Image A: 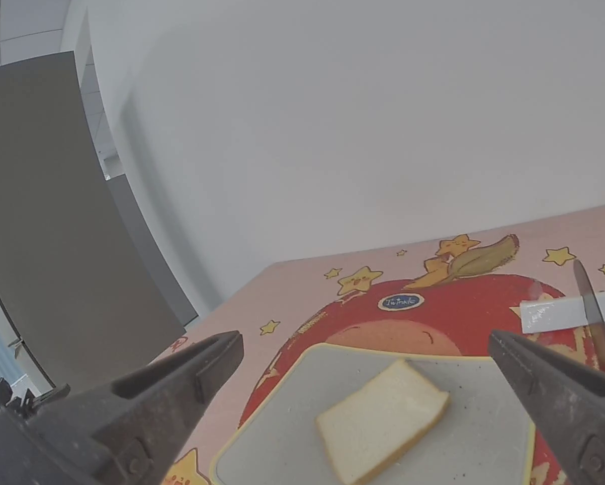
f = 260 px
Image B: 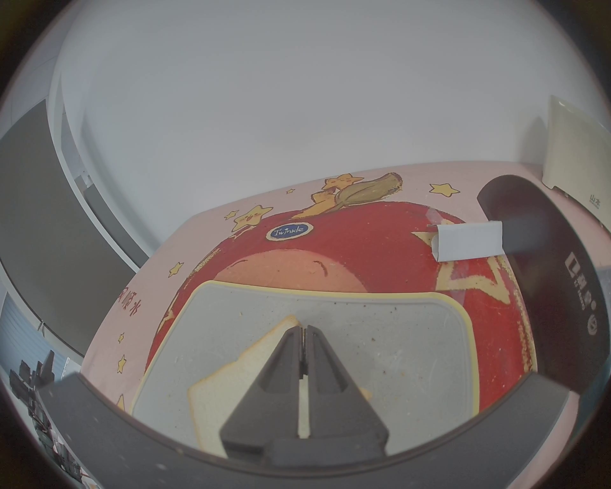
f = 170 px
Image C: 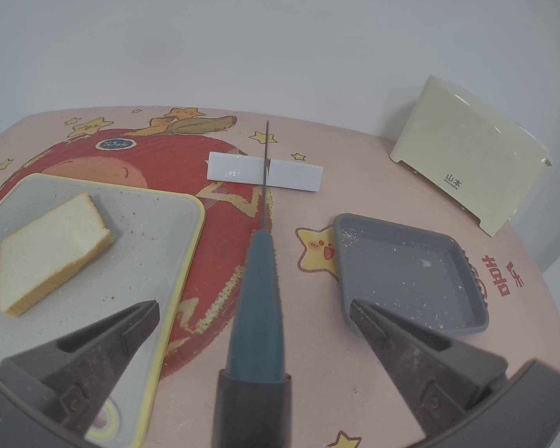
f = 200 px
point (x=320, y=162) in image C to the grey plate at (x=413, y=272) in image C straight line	0.175 meters
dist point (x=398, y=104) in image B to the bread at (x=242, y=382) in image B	0.386 meters
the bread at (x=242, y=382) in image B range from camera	0.080 meters
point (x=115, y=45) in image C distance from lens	0.213 meters
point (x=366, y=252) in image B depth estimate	0.144 meters
